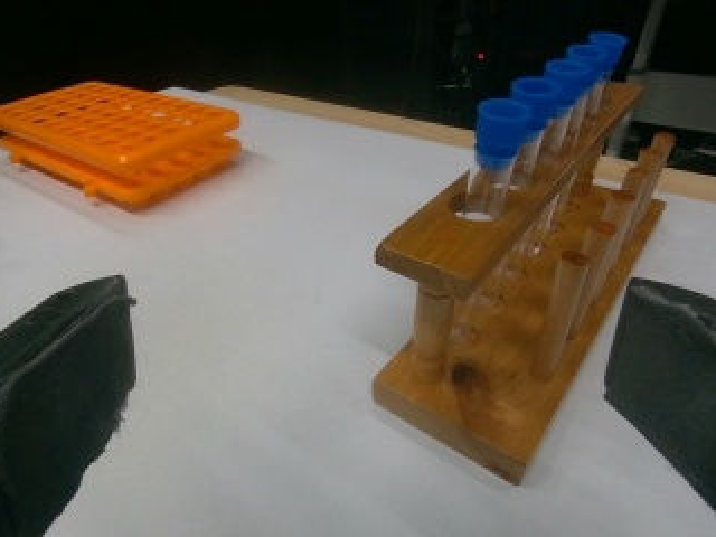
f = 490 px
### Where along the depth axis is the wooden rack near <529, 278>, counting from the camera?
a) 11 inches b) 8 inches
a

### Give me the depth of pixel <36, 500>.
a) 9 inches b) 2 inches c) 4 inches d) 6 inches
b

### Estimate depth: pixel <229, 289>.
a) 26 inches b) 17 inches c) 11 inches d) 39 inches
c

### Which is further off, pixel <450, 92> or pixel <204, 139>?
a) pixel <204, 139> b) pixel <450, 92>
b

### What's the distance from my viewpoint to pixel <457, 477>?
a) 1 inch b) 2 inches c) 3 inches d) 8 inches
d

### the depth at pixel <419, 227>?
a) 5 inches b) 11 inches c) 3 inches d) 7 inches
d

